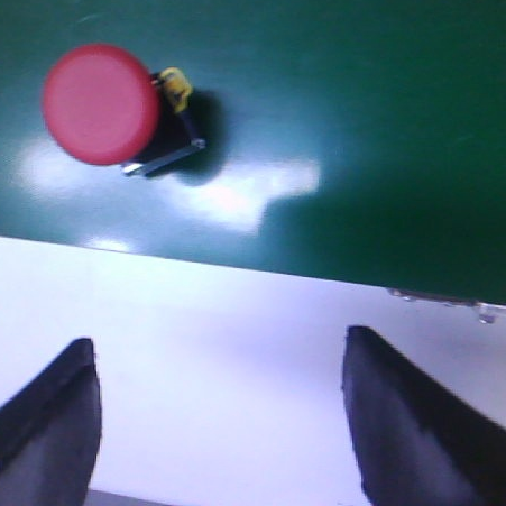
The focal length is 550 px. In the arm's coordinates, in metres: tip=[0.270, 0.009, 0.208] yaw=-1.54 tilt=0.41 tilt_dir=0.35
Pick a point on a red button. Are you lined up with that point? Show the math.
Red button: pixel (100, 101)
Spot straight below the gripper: (274, 290)
Gap right in the picture ≈ -0.044 m
Gap up in the picture ≈ 0.071 m
Picture right, in the arm's axes = (cos(yaw), sin(yaw)) = (cos(-1.54), sin(-1.54)) = (0.031, -1.000)
Picture up, in the arm's axes = (-sin(yaw), cos(yaw)) = (1.000, 0.031)
Move = gap right × picture right + gap up × picture up = -0.044 × (0.031, -1.000) + 0.071 × (1.000, 0.031) = (0.070, 0.046) m
Goal = tip + move = (0.270, 0.009) + (0.070, 0.046) = (0.340, 0.055) m
Length of the move = √(0.070² + 0.046²) = 0.084 m
Lined up (within 0.02 m)? 0.084 ≥ 0.02, so no
